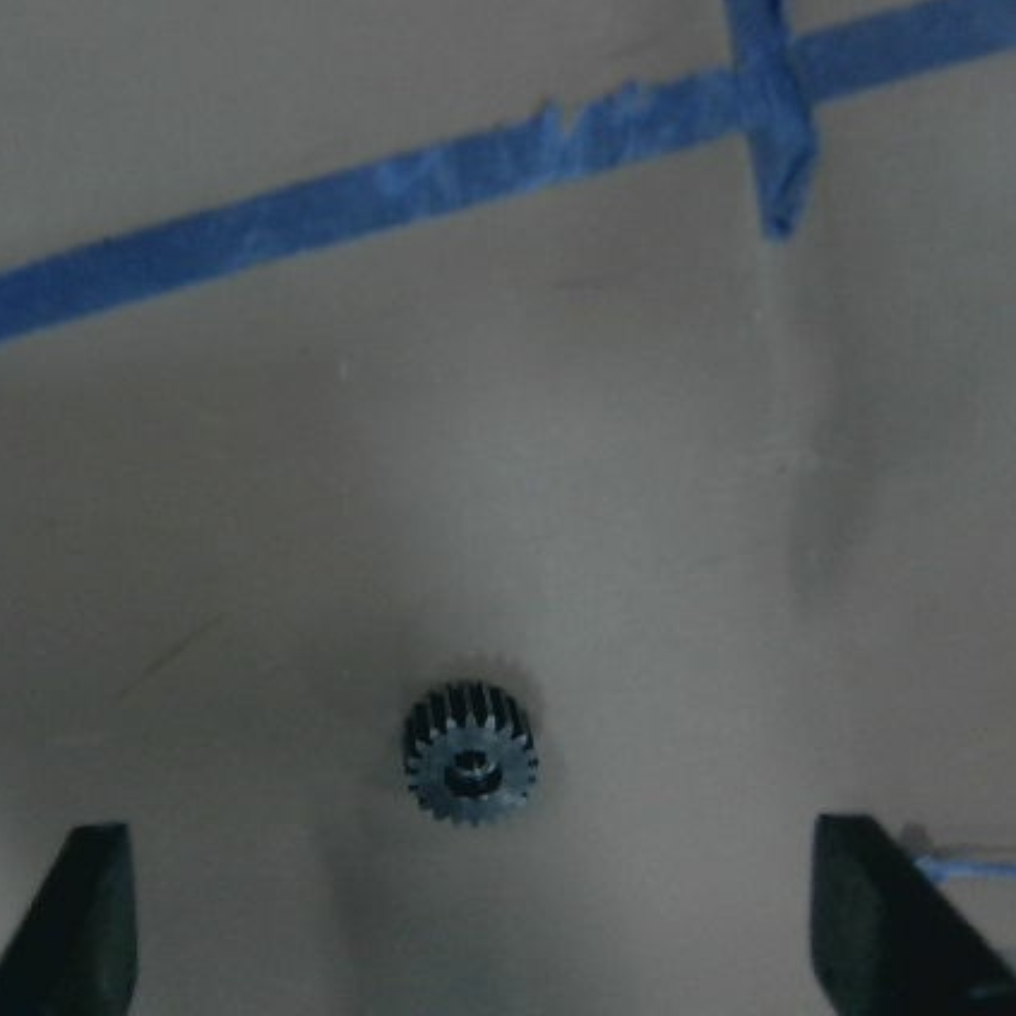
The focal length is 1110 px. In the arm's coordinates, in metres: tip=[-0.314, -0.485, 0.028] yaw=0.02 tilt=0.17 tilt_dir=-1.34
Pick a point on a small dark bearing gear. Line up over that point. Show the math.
Small dark bearing gear: pixel (471, 745)
Going straight down, the gripper lands at: (451, 762)
Gap right in the image ≈ 0.004 m
Gap up in the image ≈ 0.003 m
Image right, in the arm's axes = (cos(yaw), sin(yaw)) = (cos(0.02), sin(0.02)) = (1.000, 0.020)
Image up, in the arm's axes = (-sin(yaw), cos(yaw)) = (-0.020, 1.000)
Move = gap right · image right + gap up · image up = 0.004 · (1.000, 0.020) + 0.003 · (-0.020, 1.000) = (0.004, 0.003) m
New position = tip + move = (-0.314, -0.485) + (0.004, 0.003) = (-0.310, -0.482) m
Distance to move = √(0.004² + 0.003²) = 0.005 m
Already lined up (within 0.02 m)? 0.005 < 0.02, so yes
